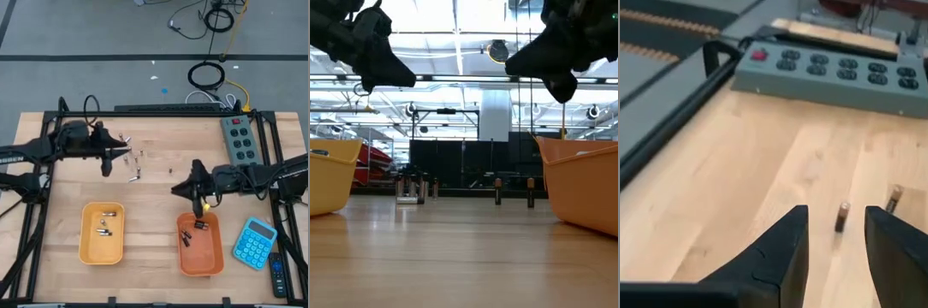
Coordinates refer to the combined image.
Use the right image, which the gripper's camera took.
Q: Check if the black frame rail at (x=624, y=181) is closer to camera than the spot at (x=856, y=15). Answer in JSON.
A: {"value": true}
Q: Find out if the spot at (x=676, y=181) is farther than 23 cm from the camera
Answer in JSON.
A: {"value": true}
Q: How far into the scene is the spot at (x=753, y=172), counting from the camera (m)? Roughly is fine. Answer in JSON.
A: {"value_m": 0.41}
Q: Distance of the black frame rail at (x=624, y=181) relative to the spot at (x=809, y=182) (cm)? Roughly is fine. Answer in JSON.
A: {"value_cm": 22}
